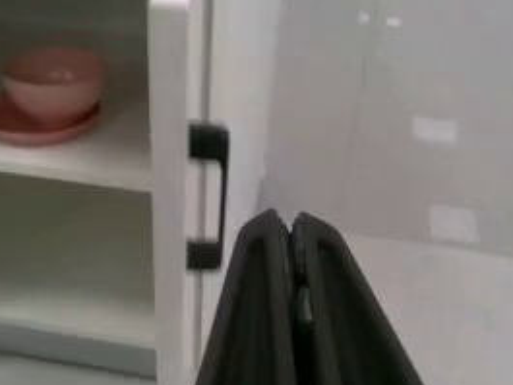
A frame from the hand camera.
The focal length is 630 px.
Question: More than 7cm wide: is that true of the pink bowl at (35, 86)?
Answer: Yep

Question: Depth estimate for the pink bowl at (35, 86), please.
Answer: 0.838m

